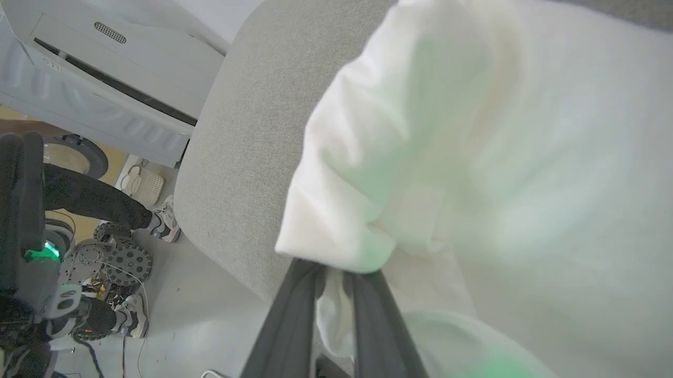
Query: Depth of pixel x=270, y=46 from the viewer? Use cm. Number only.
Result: 38.1
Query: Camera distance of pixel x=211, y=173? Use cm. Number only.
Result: 38.3
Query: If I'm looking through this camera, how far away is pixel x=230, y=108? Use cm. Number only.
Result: 39.6
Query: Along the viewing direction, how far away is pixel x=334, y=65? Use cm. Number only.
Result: 25.9
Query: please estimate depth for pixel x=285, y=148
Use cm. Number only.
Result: 26.9
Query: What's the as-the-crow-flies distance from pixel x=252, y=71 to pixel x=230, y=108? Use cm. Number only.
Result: 6.5
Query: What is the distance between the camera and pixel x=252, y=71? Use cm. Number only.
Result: 38.9
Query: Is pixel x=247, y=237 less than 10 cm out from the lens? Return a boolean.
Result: False
